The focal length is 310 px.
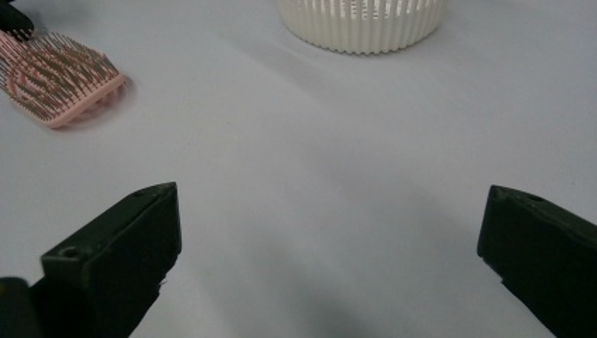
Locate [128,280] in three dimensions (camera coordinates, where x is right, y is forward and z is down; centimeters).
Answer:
(-3.6, 6.4, 2.4)

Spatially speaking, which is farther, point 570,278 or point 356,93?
point 356,93

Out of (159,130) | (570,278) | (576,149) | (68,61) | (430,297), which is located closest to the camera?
(570,278)

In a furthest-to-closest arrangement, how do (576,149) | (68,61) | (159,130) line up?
(68,61), (159,130), (576,149)

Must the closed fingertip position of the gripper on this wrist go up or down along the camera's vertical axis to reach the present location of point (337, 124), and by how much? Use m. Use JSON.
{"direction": "up", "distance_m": 0.036}

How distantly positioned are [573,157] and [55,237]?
11.85 inches

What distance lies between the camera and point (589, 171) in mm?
161

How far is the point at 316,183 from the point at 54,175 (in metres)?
0.184

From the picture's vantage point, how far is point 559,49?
0.220 meters

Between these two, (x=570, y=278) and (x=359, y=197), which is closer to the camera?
(x=570, y=278)

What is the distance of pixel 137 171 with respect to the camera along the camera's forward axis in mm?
204

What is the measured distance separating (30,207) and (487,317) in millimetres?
267

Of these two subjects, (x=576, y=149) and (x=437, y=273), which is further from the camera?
(x=576, y=149)

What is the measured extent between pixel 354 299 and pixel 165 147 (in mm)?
159

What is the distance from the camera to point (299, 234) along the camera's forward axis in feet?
0.531

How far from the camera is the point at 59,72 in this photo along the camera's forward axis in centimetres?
26.0

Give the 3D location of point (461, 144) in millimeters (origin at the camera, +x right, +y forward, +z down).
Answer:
(97, 182, -15)

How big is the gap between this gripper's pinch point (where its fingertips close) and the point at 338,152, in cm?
8.1

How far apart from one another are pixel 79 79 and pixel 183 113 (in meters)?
0.104

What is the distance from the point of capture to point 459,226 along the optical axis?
15.3 cm

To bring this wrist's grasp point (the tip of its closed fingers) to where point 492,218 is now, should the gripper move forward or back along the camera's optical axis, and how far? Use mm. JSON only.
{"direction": "back", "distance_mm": 29}

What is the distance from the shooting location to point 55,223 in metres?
0.188

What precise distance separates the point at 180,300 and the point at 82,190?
0.364ft

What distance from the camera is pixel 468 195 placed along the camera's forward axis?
16.2 centimetres

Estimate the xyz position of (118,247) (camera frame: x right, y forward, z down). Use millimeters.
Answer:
(-36, 61, 16)

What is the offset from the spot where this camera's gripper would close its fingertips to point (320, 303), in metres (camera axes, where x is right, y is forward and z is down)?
(0.001, 0.028, 0.055)

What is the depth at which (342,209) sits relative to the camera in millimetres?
167
